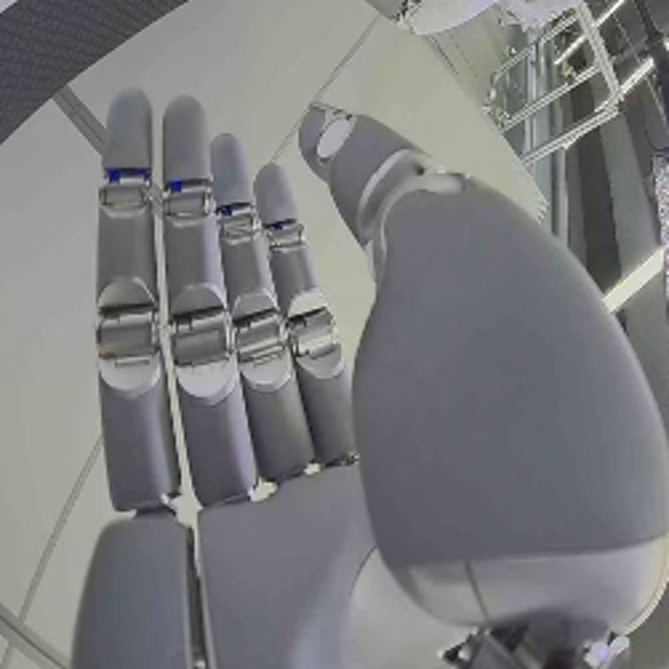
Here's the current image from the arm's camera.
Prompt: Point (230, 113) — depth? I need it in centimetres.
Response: 98.3 centimetres or so.

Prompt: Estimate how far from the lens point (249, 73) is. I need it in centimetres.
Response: I'd estimate 97.5 centimetres.

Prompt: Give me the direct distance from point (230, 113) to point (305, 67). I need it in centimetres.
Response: The distance is about 26.8 centimetres.

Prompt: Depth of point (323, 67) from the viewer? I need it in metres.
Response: I'd say 1.024 metres.

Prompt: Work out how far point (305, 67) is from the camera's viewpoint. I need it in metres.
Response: About 1.011 metres from the camera.

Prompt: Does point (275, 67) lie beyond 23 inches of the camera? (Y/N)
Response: Y.

